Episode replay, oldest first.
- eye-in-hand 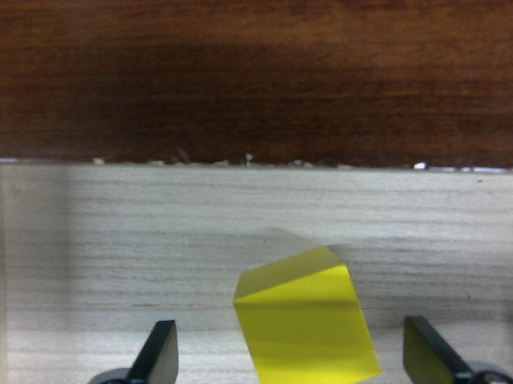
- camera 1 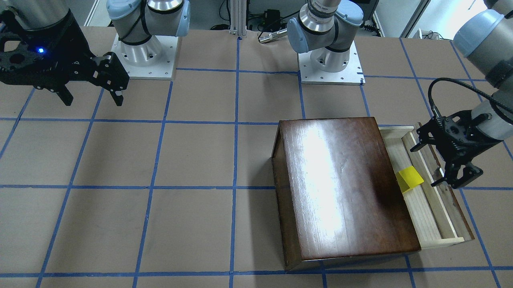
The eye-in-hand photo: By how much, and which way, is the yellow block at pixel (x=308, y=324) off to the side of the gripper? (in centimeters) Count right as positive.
0.7
